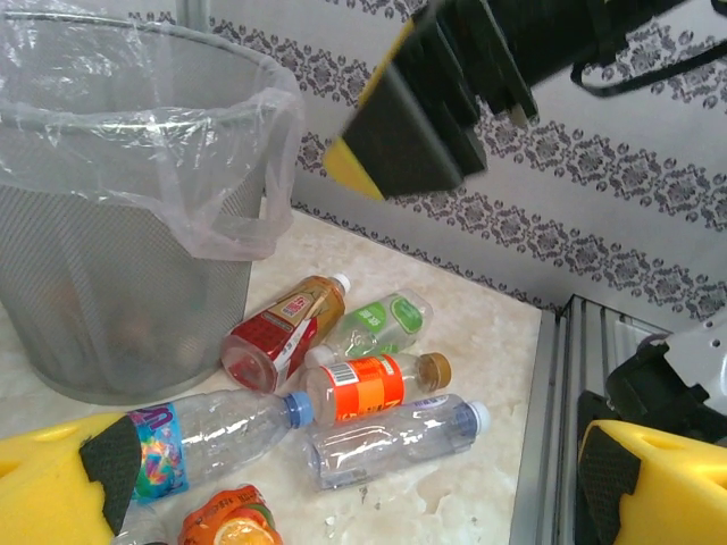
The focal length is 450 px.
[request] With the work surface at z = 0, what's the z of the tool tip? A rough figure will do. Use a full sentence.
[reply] To bring its tips level with the work surface, the hand must descend 30 cm.
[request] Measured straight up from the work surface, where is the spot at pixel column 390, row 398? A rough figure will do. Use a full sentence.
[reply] Measured up from the work surface, the spot at pixel column 390, row 398 is at 4 cm.
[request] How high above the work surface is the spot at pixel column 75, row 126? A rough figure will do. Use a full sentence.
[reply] Relative to the work surface, the height of the spot at pixel column 75, row 126 is 28 cm.
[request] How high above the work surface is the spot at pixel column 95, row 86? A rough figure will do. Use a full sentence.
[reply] Relative to the work surface, the height of the spot at pixel column 95, row 86 is 22 cm.
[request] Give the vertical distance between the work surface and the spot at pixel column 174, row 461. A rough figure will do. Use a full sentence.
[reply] Measured up from the work surface, the spot at pixel column 174, row 461 is at 6 cm.
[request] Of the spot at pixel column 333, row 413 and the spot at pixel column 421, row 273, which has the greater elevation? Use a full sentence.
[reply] Of the spot at pixel column 333, row 413 and the spot at pixel column 421, row 273, the spot at pixel column 333, row 413 is higher.
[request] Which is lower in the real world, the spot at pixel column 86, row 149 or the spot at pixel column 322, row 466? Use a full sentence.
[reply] Of the spot at pixel column 86, row 149 and the spot at pixel column 322, row 466, the spot at pixel column 322, row 466 is lower.
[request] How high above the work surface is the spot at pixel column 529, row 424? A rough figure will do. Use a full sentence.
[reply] The spot at pixel column 529, row 424 is 0 cm above the work surface.
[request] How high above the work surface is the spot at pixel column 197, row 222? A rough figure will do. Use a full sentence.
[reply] Measured up from the work surface, the spot at pixel column 197, row 222 is at 22 cm.
